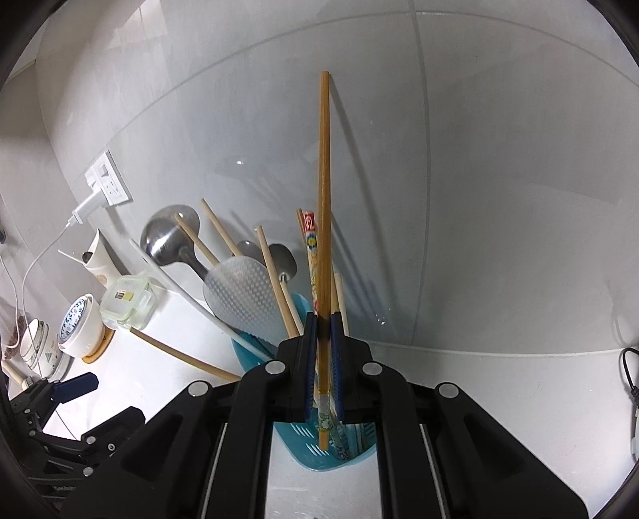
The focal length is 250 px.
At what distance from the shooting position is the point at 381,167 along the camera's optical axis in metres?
0.15

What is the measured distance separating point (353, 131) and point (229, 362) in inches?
13.65

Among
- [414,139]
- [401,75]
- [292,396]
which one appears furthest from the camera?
[414,139]

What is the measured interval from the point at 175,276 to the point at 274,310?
12.49 inches

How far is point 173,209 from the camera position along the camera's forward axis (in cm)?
18.4

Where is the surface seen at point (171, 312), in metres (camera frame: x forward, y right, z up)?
(0.433, -0.323, -0.110)

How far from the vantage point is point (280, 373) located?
7.6 cm

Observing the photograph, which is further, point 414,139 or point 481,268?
point 481,268

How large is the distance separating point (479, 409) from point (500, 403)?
0.26 meters

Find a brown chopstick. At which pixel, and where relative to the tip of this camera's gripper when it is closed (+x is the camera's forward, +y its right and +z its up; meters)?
[324, 199], offset (0.003, -0.002, 0.070)

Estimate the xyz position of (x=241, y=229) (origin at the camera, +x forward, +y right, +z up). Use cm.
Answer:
(24.1, -8.6, 3.1)

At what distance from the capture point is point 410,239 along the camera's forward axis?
0.18 m

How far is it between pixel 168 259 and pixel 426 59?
22.8cm

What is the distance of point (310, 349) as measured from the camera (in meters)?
0.10

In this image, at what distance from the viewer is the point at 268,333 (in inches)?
8.24

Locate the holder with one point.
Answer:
[340, 455]

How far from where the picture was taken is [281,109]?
0.14 metres

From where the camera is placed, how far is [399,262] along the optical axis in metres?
0.20

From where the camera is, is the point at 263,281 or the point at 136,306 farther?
the point at 136,306
